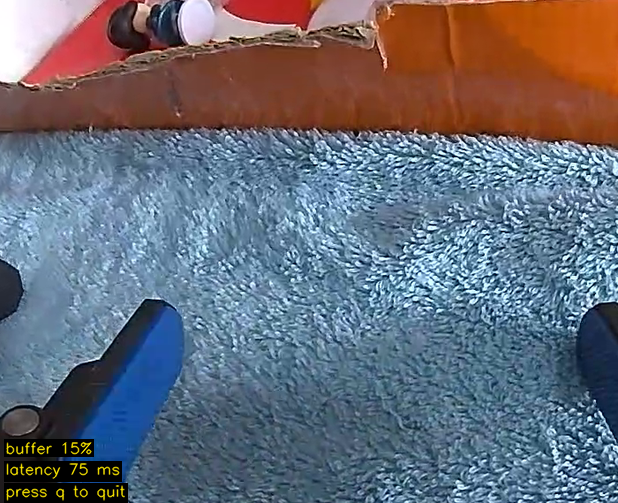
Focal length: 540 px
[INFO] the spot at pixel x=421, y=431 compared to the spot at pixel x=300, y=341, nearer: the spot at pixel x=421, y=431
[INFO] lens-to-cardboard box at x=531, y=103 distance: 12.8cm
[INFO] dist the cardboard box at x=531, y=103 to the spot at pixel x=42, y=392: 15.8cm
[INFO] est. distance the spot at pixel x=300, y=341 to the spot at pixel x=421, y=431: 3.7cm
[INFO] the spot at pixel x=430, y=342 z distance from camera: 12.4cm
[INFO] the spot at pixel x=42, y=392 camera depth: 14.3cm
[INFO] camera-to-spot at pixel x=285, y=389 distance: 12.8cm
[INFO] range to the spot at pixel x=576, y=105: 12.5cm
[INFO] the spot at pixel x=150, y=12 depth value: 20.9cm
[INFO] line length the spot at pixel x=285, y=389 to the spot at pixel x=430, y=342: 3.6cm
